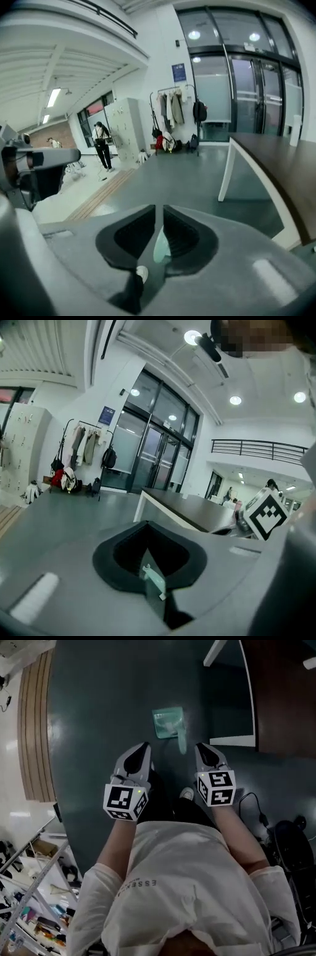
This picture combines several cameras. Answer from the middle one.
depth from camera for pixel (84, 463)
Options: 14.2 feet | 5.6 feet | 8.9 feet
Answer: 5.6 feet
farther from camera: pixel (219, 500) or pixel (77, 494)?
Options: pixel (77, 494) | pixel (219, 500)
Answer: pixel (219, 500)
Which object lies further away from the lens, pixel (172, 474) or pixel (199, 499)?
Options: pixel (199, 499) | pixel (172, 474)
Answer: pixel (172, 474)
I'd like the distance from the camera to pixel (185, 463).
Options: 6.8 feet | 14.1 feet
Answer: 14.1 feet
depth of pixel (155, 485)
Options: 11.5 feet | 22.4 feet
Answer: 11.5 feet
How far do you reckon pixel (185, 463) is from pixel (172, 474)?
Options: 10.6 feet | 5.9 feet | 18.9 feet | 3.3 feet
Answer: 3.3 feet
